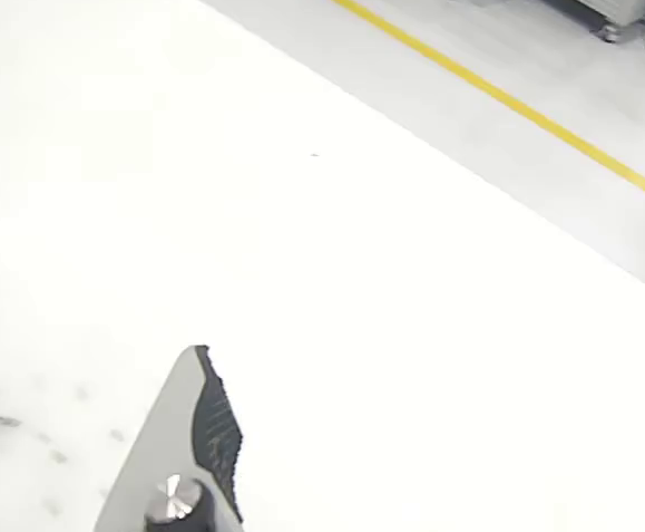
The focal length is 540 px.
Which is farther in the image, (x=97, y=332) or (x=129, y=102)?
(x=129, y=102)

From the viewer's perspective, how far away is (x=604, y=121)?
2.036 metres

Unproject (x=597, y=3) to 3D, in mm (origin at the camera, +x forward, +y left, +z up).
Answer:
(2648, -1445, 1413)

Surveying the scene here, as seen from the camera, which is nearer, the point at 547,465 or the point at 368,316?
the point at 547,465

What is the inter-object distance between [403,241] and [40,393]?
237mm

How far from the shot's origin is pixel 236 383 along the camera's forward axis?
0.982 feet

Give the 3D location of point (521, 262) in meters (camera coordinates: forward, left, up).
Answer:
(0.388, -0.153, 0.006)

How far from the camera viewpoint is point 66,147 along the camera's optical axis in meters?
0.404

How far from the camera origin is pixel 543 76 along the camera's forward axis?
219.2cm

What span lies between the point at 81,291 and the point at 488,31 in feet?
8.185

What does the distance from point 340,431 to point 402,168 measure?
0.238 m

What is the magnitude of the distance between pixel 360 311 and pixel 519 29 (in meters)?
2.599

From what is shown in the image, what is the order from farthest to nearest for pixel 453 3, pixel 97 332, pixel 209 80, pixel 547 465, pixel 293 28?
1. pixel 453 3
2. pixel 293 28
3. pixel 209 80
4. pixel 97 332
5. pixel 547 465

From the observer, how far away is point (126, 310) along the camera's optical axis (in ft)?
1.059

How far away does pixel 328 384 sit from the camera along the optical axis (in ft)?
0.998

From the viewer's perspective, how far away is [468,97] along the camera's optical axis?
1.985m

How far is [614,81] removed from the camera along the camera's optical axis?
7.527ft

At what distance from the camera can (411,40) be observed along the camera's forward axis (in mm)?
2199

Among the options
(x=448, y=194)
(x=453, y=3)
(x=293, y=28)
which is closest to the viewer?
(x=448, y=194)

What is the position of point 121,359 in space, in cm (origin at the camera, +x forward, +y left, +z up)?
(30.2, 10.3, -4.8)

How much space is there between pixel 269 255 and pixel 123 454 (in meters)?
0.148

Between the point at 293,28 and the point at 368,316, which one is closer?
the point at 368,316

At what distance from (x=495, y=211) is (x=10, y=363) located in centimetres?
33.8
